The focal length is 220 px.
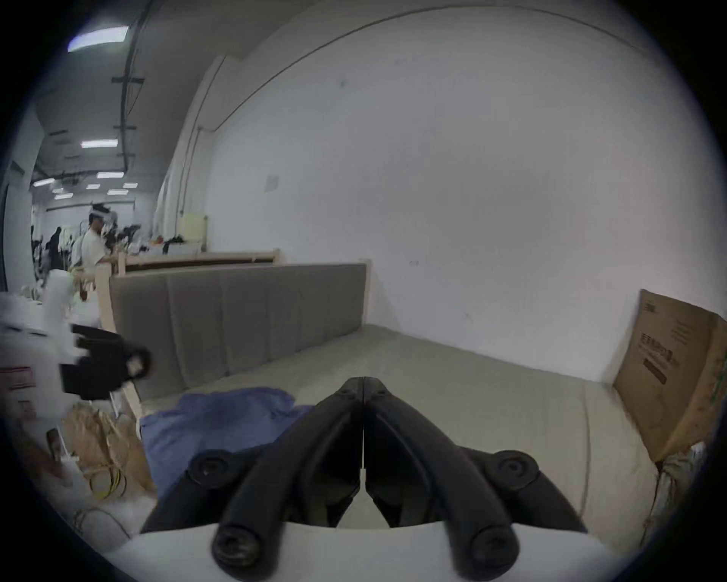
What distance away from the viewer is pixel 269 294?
0.70 metres

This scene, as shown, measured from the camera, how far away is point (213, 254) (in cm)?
118.8

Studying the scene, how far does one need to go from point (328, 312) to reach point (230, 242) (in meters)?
2.09

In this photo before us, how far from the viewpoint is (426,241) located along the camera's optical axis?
103.4cm

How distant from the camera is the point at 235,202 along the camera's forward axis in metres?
2.17

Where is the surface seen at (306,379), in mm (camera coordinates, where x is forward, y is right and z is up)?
(656, -189, -291)

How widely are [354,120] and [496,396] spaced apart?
5.610 ft

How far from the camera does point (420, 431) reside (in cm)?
6.3

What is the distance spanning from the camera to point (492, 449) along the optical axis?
1.236 feet

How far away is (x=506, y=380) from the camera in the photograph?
0.69 m

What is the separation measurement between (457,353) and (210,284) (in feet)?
3.37

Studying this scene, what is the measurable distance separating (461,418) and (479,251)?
0.72m

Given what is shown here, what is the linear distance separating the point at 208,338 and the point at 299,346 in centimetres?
39.1

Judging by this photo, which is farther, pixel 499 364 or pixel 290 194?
pixel 290 194

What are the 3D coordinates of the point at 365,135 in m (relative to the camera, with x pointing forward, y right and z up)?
(1.136, 0.012, 0.992)

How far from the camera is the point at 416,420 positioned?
2.74 inches

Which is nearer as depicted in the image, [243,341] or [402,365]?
[243,341]

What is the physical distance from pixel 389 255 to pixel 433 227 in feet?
0.93

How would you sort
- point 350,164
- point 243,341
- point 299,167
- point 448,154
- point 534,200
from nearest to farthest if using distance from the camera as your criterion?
1. point 243,341
2. point 534,200
3. point 448,154
4. point 350,164
5. point 299,167

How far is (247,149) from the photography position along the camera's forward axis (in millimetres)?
1988

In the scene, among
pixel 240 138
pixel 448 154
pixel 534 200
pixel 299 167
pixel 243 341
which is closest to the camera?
pixel 243 341

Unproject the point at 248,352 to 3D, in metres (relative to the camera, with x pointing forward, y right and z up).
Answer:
(0.653, -0.395, -0.209)

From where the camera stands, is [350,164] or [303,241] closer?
[350,164]
